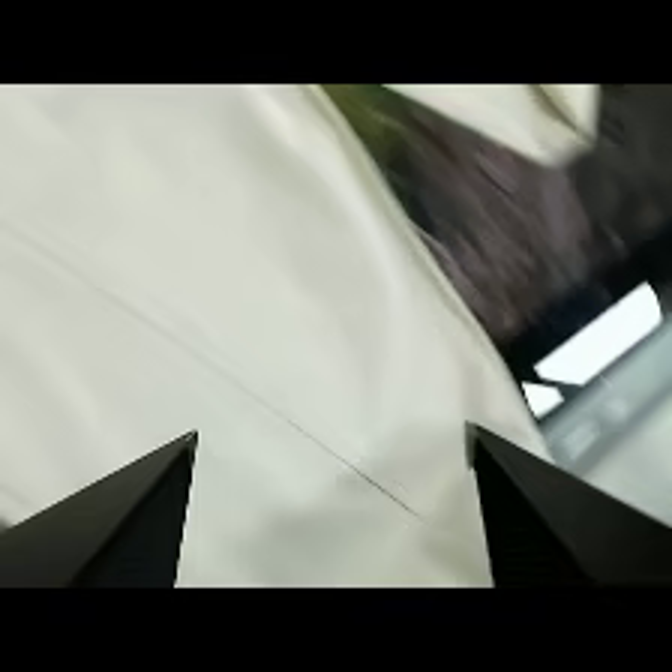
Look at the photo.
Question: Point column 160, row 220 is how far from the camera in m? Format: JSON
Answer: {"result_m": 0.341}

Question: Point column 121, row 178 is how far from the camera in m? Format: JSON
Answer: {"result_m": 0.330}

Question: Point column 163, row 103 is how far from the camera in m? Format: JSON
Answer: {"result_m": 0.326}

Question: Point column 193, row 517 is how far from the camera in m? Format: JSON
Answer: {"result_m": 0.355}

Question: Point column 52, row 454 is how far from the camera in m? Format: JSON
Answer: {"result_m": 0.323}

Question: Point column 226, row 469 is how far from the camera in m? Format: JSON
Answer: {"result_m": 0.368}

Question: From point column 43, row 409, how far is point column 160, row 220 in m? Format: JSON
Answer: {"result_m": 0.102}

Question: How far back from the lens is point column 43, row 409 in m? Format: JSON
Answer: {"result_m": 0.319}

